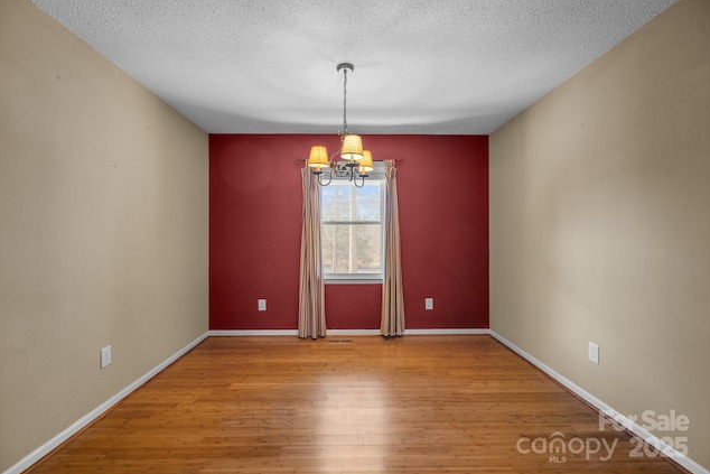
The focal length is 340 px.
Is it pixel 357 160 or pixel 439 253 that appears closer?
pixel 357 160

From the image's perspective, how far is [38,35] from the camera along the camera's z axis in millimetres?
1932

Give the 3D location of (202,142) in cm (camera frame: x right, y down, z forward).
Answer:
(-183, -113, 410)

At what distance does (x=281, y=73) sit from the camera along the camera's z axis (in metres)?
2.69

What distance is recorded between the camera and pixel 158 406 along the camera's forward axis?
2505mm

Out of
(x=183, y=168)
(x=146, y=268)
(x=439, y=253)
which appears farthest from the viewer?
(x=439, y=253)

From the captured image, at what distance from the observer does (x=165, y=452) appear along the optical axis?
1.97 meters

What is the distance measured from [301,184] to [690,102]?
138 inches

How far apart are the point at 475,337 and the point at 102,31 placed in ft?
14.7

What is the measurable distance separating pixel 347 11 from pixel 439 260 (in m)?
3.08

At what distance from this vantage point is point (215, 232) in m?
4.29

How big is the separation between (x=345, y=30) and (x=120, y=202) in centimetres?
208

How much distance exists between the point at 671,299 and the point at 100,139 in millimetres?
3755

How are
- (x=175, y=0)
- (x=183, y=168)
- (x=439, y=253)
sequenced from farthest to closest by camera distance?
(x=439, y=253), (x=183, y=168), (x=175, y=0)

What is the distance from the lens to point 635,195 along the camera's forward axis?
2.15 meters

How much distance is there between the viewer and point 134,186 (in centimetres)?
282

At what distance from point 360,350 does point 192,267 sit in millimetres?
2087

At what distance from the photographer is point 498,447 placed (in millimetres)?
1999

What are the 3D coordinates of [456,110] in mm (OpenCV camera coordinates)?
(1043, -1302, 3508)

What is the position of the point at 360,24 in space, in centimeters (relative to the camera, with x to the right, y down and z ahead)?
(3, -129, 207)

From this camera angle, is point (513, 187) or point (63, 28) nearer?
point (63, 28)

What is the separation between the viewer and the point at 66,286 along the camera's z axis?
2.12m

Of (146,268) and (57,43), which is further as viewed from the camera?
(146,268)
